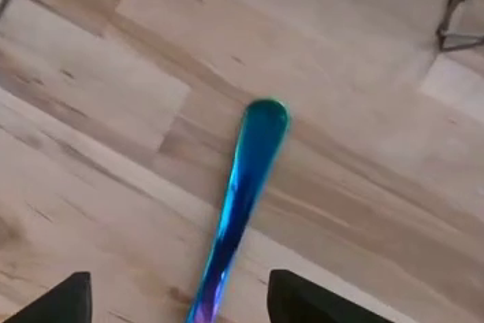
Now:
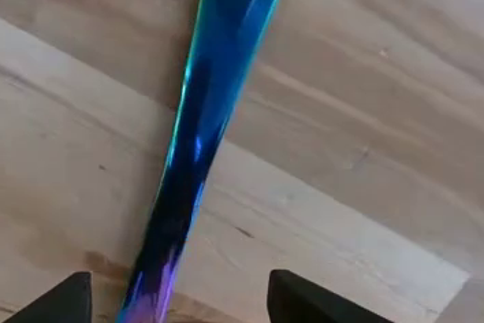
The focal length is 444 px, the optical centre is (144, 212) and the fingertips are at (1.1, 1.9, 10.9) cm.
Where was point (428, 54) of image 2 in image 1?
[369, 184]
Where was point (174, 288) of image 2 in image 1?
[218, 311]
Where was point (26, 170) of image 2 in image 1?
[141, 239]
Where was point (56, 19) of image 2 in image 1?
[163, 164]
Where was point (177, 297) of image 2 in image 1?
[222, 320]
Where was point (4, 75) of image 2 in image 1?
[134, 190]
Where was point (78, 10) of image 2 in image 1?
[174, 159]
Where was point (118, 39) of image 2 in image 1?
[194, 173]
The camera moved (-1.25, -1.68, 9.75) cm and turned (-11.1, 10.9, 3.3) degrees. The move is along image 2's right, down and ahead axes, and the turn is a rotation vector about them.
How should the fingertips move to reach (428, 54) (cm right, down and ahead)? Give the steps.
Same point in image 1: (369, 184)
Lens distortion: small
Corrected for the turn = (369, 184) rotated by (11.1, -10.9, -3.3) degrees = (272, 90)
Parallax in x = 272 - 428 = -156 px
Pixels from centre = 272 - 144 = 128 px
Depth = (focal length * move right - pixels from centre * move ahead) / parallax = (444 * (-1.25) - 128 * 9.75) / (-156) = (-555 - 1248) / (-156) = -1803 / (-156) = 11.6 cm
Right of the camera = (x - centre x) * depth / focal length = (428 - 144) * 11.6 / 444 = 7.4 cm
Down from the camera = (y - centre y) * depth / focal length = (54 - 212) * 11.6 / 444 = -4.1 cm
Offset = (right, down, depth) - fingertips = (7.4, -4.1, 11.6) - (1.1, 1.9, 10.9) = (6.3, -6.0, 0.7) cm
Would closing now pinch that exact spot? no
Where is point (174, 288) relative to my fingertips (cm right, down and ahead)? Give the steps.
Same point in image 1: (218, 311)
Lens distortion: small
Corrected for the turn = (218, 311) rotated by (11.1, -10.9, -3.3) degrees = (135, 221)
Parallax in y = 221 - 288 = -67 px
Pixels from centre = 221 - 212 = 9 px
Depth = (focal length * move down - pixels from centre * move ahead) / parallax = (444 * (-1.68) - 9 * 9.75) / (-67) = (-745.92 - 87.75) / (-67) = -833.67 / (-67) = 12.4 cm
Right of the camera = (x - centre x) * depth / focal length = (174 - 144) * 12.4 / 444 = 0.8 cm
Down from the camera = (y - centre y) * depth / focal length = (288 - 212) * 12.4 / 444 = 2.1 cm
Offset = (right, down, depth) - fingertips = (0.8, 2.1, 12.4) - (1.1, 1.9, 10.9) = (-0.3, 0.2, 1.5) cm
Would closing now pinch that exact spot? maybe
